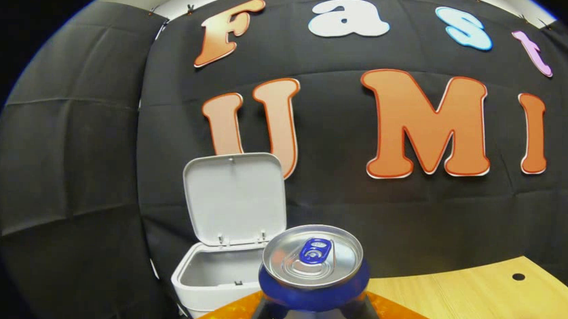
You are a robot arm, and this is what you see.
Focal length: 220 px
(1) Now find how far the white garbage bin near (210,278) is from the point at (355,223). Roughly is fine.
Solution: 42 centimetres
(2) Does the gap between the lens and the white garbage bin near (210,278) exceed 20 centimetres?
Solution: yes
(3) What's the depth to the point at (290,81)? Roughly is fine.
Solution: 57 centimetres
